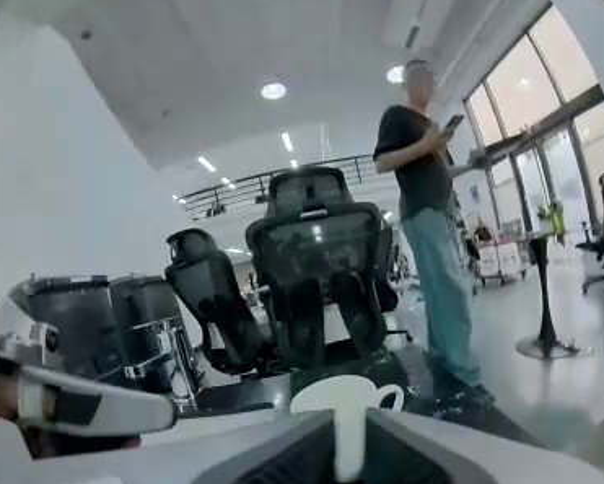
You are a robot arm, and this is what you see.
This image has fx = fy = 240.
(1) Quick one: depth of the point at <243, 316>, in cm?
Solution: The camera is 133 centimetres from the point at <243, 316>.
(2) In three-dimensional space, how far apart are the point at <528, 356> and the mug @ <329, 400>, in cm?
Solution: About 162 centimetres.
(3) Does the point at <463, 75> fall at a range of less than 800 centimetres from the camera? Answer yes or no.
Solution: yes
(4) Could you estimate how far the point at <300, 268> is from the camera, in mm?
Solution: The point at <300, 268> sits about 957 millimetres away.
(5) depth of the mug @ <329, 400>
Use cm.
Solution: Roughly 20 centimetres from the viewpoint.
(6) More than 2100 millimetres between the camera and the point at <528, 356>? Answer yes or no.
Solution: no
